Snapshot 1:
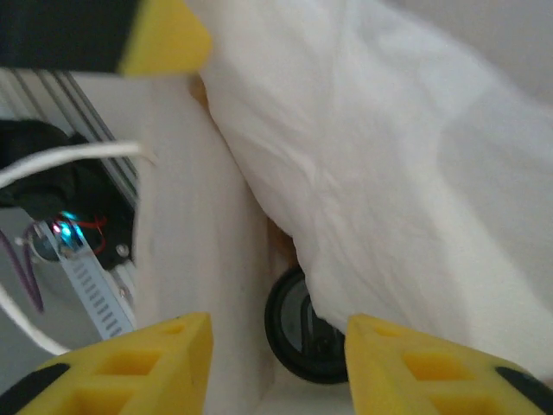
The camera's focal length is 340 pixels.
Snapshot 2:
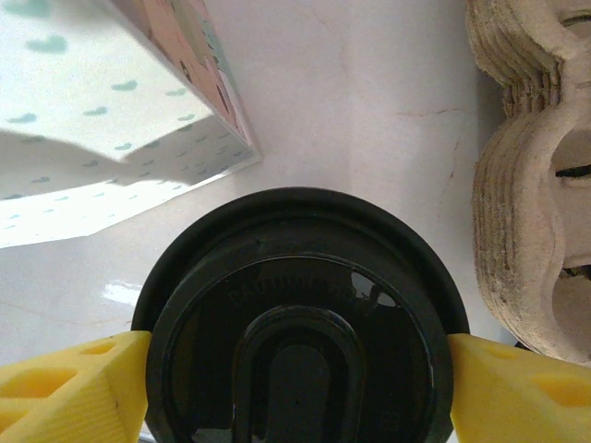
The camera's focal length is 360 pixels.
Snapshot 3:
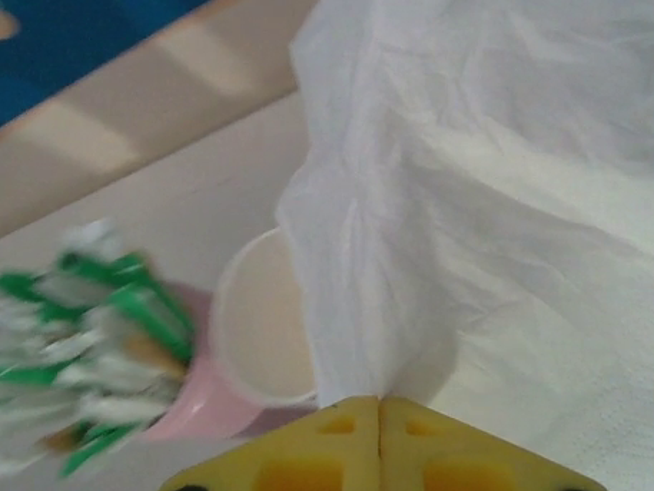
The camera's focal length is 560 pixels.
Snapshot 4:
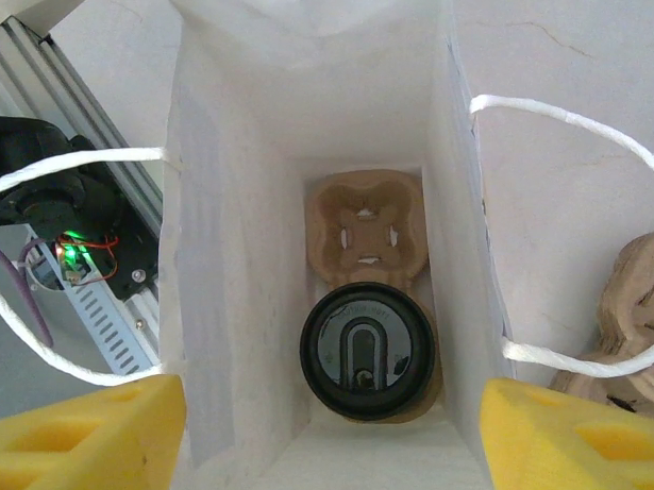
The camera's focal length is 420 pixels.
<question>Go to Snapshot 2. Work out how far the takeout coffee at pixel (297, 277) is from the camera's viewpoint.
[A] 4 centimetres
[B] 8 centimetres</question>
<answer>B</answer>
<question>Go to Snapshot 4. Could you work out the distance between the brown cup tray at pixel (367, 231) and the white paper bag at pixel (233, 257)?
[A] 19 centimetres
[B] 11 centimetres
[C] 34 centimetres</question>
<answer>A</answer>
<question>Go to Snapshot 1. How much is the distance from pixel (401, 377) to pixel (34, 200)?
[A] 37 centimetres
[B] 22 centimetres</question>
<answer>A</answer>
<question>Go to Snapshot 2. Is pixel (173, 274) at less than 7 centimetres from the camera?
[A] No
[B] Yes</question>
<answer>A</answer>
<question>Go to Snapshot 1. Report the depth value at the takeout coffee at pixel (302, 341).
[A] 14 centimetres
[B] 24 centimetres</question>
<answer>B</answer>
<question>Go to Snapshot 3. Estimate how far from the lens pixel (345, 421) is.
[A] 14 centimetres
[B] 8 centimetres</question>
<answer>B</answer>
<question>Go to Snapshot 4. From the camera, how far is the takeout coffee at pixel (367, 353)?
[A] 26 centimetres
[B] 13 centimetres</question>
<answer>A</answer>
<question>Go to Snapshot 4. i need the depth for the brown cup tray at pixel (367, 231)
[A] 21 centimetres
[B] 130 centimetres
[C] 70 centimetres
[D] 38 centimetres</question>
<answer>D</answer>
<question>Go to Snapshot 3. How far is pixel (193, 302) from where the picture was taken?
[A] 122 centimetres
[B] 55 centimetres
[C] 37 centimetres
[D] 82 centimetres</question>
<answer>C</answer>
